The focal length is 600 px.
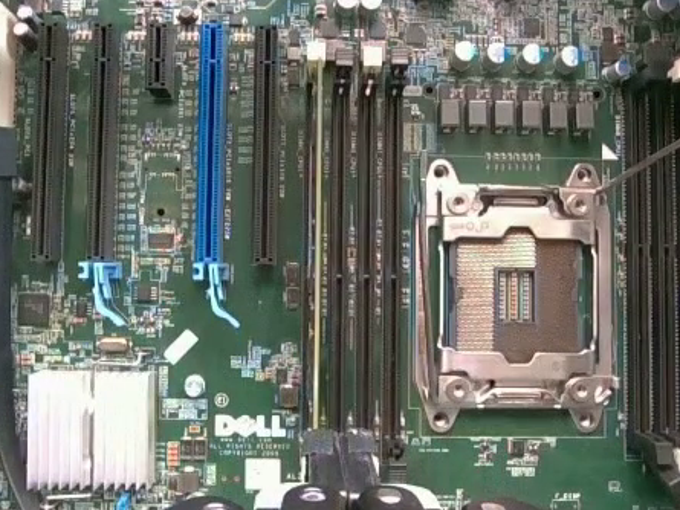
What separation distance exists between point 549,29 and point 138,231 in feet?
0.590

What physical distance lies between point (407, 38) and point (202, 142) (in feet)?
0.295

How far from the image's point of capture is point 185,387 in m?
0.224

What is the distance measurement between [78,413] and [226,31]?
0.155 metres

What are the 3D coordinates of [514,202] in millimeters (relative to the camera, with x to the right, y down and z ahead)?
(66, -20, 234)

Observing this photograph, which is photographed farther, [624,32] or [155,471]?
[624,32]

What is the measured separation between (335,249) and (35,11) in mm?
148

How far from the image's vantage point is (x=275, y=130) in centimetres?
22.7

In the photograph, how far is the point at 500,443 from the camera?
0.233 meters

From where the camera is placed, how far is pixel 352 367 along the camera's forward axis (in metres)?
0.226

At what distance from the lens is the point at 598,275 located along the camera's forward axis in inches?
9.31

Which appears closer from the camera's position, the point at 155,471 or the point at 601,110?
the point at 155,471

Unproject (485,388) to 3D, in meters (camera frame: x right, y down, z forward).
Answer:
(0.054, 0.050, 0.229)

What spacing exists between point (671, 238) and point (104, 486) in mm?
233

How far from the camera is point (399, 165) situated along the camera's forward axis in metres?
0.232

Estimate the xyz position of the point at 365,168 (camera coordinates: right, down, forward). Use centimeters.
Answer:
(1.0, -3.3, 23.2)

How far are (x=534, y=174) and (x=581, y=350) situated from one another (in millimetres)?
70

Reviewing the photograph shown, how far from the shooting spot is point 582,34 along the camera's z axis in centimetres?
24.3

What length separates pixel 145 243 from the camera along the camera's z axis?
0.226 m

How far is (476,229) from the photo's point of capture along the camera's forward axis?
0.229m
